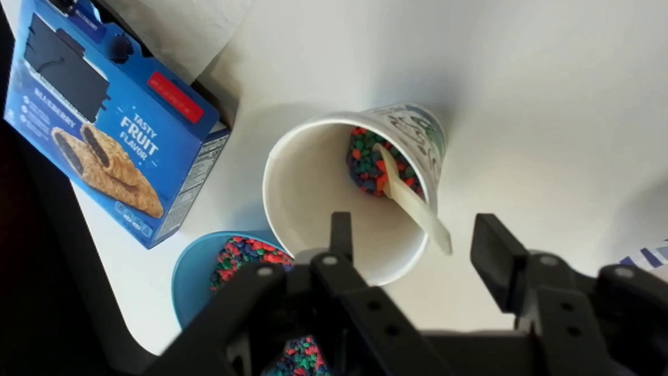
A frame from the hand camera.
3D dist the pale cream spoon at <415, 209> to the point at <25, 49> (centimetres) = 37.7
closer one (the point at <388, 348>, the pale cream spoon at <415, 209>) = point at <388, 348>
the point at <25, 83>–the point at <352, 299> distance (centimetres) = 42.2
